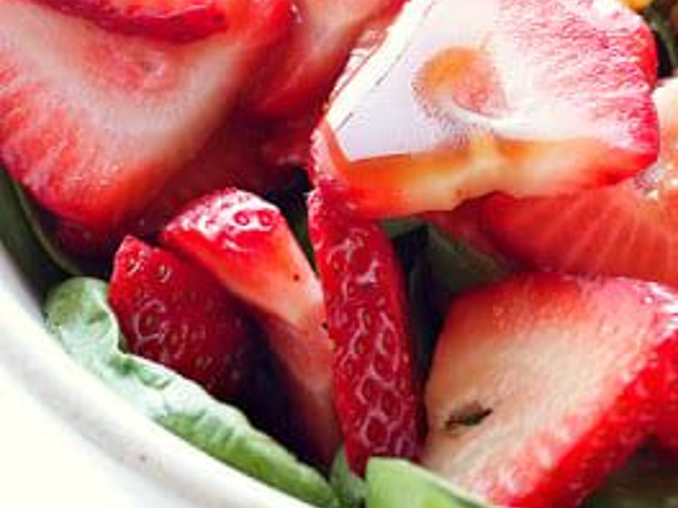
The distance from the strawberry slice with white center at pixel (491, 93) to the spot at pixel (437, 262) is 2.0 cm.
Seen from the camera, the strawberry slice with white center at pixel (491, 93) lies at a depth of 28.9 cm.
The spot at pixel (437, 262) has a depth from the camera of 29.8 cm.
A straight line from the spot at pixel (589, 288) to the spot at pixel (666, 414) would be 1.5 cm long.
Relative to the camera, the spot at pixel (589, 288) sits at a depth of 27.9 cm.
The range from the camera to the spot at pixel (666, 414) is 27.3 cm.
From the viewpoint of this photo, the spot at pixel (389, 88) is 28.8 cm away.
